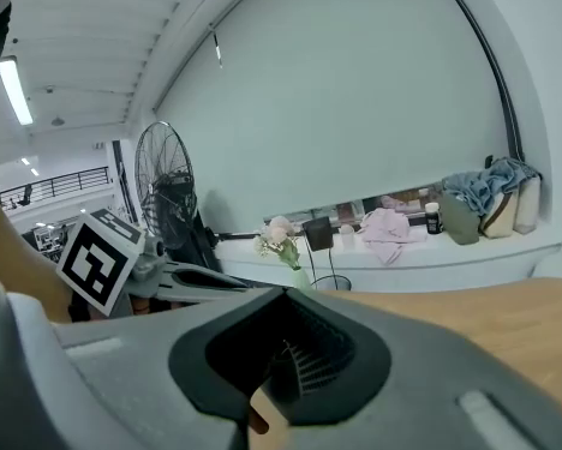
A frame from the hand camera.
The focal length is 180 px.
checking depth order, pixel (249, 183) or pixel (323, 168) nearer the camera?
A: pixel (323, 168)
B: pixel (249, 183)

A

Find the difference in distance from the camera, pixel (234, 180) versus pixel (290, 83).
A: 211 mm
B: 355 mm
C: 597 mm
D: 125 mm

C

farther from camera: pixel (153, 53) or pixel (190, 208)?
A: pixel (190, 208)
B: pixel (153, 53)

B

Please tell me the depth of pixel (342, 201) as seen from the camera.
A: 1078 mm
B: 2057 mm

A

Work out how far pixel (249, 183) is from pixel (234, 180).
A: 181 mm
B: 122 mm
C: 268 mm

A

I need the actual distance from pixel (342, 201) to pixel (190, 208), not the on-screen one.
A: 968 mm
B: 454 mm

A

